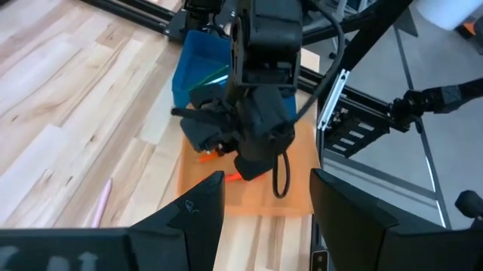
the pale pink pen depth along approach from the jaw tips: 22.9 centimetres
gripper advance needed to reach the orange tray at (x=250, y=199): 28.5 centimetres
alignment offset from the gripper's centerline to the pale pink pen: 22.5 centimetres left; 15.3 centimetres down
